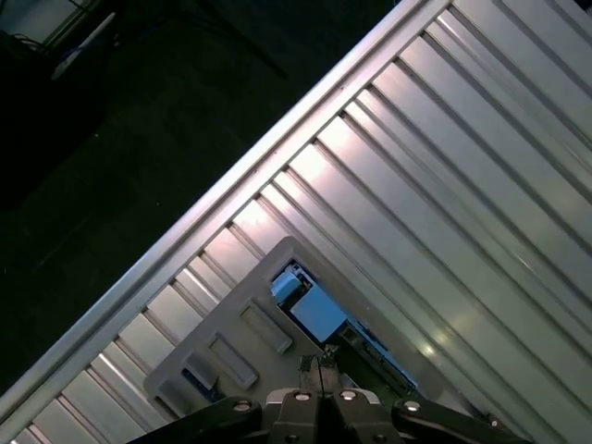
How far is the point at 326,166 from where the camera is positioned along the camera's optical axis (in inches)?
14.48

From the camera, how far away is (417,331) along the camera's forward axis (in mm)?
364

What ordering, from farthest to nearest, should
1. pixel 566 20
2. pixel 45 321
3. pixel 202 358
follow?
pixel 45 321
pixel 566 20
pixel 202 358

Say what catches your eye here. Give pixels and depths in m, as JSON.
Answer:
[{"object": "disk", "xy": [314, 313], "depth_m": 0.206}]

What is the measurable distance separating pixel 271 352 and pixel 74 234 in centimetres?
105.6

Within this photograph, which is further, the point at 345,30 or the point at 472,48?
the point at 345,30

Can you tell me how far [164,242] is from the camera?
0.36 meters

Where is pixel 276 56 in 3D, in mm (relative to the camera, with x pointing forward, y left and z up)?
(1183, 60, 551)

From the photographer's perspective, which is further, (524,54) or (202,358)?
(524,54)

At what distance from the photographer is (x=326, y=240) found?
0.36 meters

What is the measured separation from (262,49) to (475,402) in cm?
115.0

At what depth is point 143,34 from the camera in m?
1.18

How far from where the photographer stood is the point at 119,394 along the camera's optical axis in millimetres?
356

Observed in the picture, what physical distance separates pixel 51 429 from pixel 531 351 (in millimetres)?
480

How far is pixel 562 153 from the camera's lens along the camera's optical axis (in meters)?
0.37

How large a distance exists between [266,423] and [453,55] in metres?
0.39

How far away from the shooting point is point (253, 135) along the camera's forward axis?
45.97 inches

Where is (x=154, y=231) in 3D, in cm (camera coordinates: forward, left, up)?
(115.6, 44.2, -1.5)
